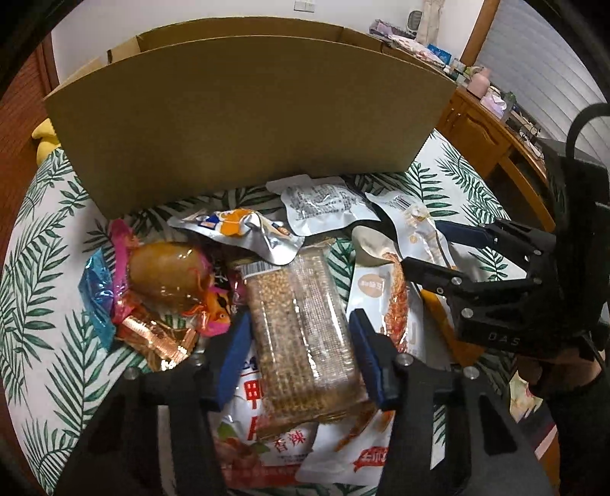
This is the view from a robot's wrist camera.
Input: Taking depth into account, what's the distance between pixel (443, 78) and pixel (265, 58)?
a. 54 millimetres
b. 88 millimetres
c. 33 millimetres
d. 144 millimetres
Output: d.
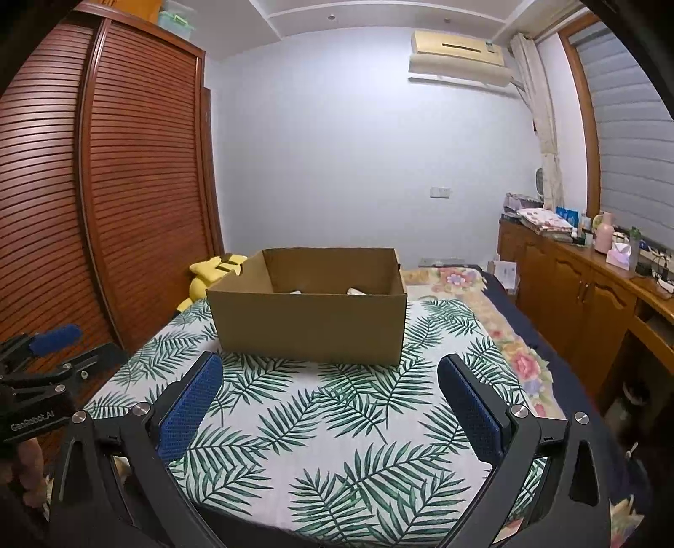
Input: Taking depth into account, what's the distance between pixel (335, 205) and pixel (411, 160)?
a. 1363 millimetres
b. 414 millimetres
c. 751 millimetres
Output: c.
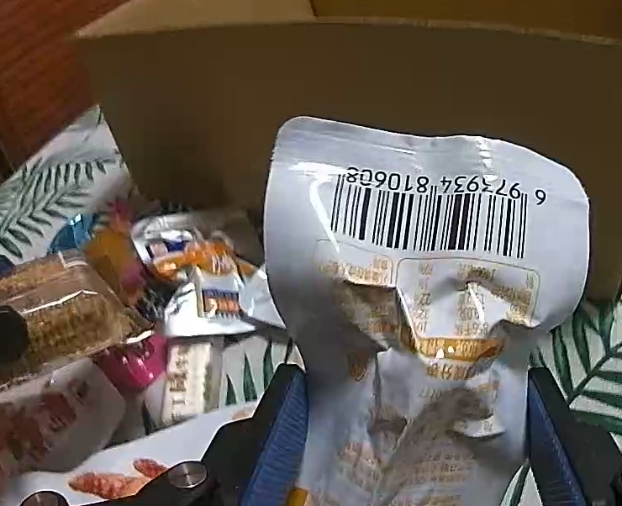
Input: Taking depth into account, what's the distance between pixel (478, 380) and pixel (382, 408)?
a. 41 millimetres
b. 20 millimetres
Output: b.
